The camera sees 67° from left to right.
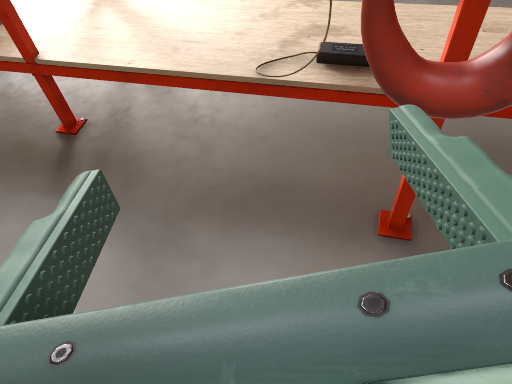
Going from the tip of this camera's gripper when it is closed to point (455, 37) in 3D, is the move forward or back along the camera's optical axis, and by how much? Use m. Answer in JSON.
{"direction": "forward", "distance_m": 0.383}

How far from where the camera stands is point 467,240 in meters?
0.093

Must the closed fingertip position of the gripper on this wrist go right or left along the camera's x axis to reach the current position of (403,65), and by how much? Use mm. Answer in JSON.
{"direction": "right", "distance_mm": 90}

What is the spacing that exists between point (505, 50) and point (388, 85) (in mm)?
62

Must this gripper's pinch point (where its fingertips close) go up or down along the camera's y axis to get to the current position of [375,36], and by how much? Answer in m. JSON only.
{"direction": "up", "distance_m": 0.075}

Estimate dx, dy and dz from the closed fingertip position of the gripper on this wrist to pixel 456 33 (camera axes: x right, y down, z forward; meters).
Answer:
(0.278, -0.204, 0.379)

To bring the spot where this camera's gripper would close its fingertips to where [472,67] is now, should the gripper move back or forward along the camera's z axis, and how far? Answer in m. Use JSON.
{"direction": "forward", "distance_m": 0.073}

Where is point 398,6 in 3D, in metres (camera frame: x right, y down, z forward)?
(0.389, -0.507, 1.064)

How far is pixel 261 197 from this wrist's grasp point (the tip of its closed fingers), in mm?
843

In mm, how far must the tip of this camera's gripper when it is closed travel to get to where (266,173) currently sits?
895

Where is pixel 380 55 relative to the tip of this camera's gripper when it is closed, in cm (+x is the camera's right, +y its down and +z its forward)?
(7.6, -6.7, 7.1)

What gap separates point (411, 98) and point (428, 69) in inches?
0.73

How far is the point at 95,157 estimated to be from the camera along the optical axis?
3.724ft

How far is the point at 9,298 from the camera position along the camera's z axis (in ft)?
0.324

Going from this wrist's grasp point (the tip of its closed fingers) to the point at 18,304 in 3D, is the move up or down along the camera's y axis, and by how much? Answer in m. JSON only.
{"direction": "down", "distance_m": 0.040}

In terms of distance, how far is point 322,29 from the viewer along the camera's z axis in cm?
101.7

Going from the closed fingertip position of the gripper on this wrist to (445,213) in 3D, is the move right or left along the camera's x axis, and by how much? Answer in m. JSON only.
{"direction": "right", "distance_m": 0.055}

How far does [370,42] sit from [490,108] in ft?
0.264

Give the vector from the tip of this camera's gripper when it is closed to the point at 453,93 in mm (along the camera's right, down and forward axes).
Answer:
(120, -46, 75)

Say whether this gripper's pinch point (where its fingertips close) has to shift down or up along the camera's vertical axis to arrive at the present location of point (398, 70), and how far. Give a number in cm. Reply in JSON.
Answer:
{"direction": "up", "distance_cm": 5.9}
